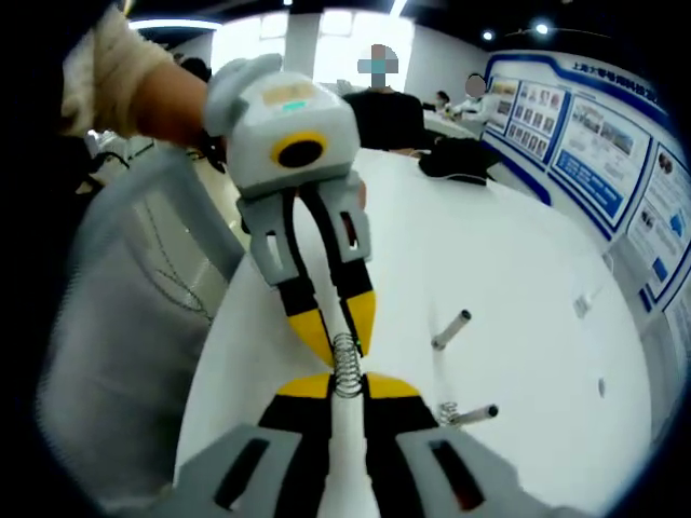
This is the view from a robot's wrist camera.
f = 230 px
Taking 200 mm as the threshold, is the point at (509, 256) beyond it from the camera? Yes.
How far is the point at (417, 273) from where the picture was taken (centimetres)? 28.0
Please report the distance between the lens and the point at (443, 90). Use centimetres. 307.4
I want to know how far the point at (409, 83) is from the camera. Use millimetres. 3108
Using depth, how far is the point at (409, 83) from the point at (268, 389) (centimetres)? 475.2
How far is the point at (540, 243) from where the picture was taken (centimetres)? 40.1
